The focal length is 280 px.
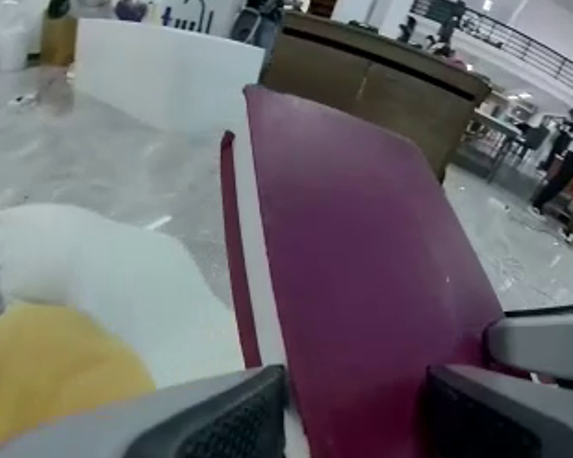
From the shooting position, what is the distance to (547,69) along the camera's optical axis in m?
4.829

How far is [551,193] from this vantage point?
2.503 metres

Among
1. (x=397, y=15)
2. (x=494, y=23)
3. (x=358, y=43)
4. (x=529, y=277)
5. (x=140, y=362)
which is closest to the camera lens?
(x=140, y=362)

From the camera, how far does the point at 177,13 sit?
2676 mm

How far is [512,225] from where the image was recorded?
181.4 centimetres

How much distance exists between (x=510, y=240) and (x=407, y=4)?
10.585 ft

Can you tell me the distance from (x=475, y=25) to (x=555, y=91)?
2.991 meters

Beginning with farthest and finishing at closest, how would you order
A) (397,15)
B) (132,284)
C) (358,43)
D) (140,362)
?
(397,15), (358,43), (132,284), (140,362)

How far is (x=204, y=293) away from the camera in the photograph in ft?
1.526

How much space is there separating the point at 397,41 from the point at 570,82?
8880mm

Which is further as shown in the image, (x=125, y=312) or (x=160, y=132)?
(x=160, y=132)

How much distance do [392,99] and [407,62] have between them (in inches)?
5.01

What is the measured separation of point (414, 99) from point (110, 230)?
86.3cm

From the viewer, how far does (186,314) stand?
1.385 ft

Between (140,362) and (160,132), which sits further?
(160,132)

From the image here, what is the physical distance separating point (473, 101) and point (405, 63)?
24.4 cm

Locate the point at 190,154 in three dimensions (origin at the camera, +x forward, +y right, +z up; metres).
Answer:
(1.370, -0.481, 0.361)

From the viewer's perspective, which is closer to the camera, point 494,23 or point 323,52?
point 323,52

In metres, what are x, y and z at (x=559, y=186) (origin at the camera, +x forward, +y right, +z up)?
(2.417, 3.373, 0.574)

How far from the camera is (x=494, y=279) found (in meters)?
1.087

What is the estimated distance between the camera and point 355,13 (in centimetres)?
341.8

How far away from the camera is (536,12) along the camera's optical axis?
424.2 cm

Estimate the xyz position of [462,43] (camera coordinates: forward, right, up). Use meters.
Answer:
(5.929, 4.673, 5.386)
